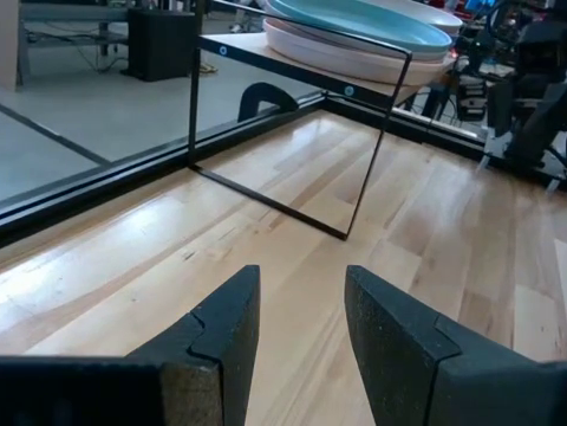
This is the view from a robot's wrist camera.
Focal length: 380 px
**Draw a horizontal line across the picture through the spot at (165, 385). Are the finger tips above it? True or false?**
True

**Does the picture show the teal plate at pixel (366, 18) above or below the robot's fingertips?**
Above

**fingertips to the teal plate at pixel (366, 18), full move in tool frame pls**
0.095 m to the right, 0.119 m up, 0.385 m forward

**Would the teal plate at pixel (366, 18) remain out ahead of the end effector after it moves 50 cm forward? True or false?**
False

